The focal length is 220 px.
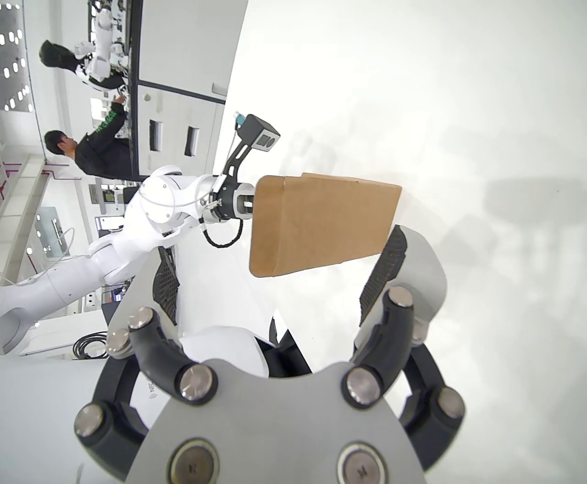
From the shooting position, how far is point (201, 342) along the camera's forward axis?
0.460m

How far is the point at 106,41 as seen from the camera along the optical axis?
1236 millimetres

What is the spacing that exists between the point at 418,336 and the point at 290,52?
18.28 inches

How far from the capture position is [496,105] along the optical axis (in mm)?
166

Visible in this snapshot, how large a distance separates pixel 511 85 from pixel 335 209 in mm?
177

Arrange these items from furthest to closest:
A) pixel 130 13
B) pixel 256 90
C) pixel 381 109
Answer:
pixel 130 13 > pixel 256 90 > pixel 381 109

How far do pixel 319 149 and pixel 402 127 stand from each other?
5.04 inches

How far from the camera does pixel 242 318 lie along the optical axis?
6.854 feet

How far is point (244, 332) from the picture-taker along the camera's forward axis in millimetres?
530

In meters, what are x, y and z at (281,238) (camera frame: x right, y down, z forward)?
(-0.004, 0.005, 0.163)

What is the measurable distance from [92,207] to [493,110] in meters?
6.961

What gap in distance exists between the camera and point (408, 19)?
0.215 m

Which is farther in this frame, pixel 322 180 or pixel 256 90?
pixel 256 90

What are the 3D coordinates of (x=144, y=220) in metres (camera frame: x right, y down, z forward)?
(-0.243, -0.019, 0.371)

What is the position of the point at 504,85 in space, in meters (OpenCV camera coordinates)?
(0.182, -0.121, 0.160)

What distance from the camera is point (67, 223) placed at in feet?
16.021

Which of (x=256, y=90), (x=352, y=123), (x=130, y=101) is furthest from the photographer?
(x=130, y=101)

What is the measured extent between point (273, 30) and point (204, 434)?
1.868 ft

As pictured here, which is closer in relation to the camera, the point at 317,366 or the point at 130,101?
the point at 317,366

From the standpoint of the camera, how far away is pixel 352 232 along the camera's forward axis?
210 mm

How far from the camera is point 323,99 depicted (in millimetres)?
322

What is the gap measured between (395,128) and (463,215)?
12.0 centimetres

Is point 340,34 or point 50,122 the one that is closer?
point 340,34
